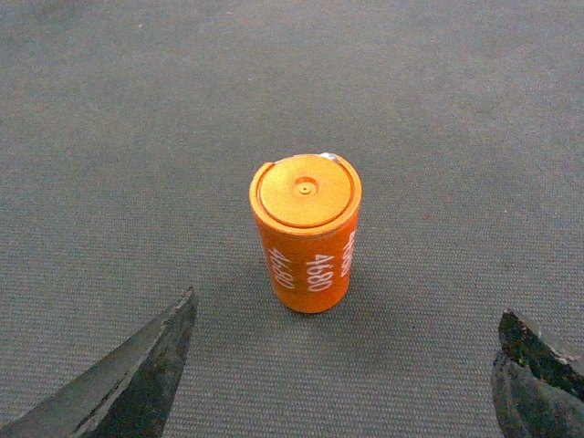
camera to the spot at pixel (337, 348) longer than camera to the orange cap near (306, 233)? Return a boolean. True
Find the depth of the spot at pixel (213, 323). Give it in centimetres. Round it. 20
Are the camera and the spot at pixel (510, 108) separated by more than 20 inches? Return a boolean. False
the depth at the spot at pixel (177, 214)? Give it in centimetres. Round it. 25
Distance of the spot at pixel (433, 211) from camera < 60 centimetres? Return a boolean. True
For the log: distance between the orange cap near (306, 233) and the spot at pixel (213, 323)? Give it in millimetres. 95
